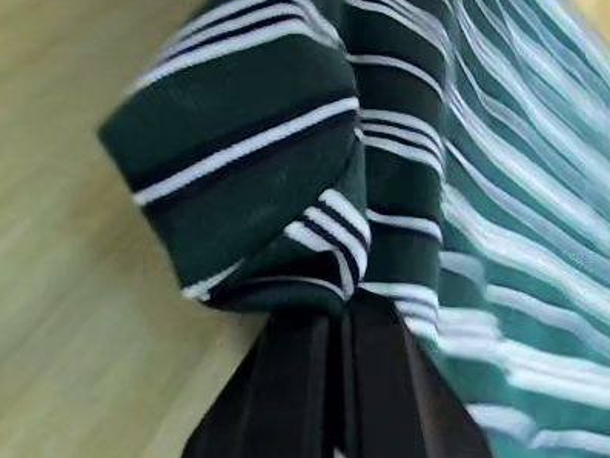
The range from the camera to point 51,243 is 8.4 centimeters.
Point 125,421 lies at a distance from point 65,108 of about 6.0 centimeters.
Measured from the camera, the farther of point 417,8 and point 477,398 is point 417,8.
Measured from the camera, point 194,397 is 8.5 centimeters away.
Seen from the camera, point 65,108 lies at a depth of 9.5 centimeters.
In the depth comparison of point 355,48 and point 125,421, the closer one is point 125,421.
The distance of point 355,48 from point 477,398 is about 10.3 centimeters.
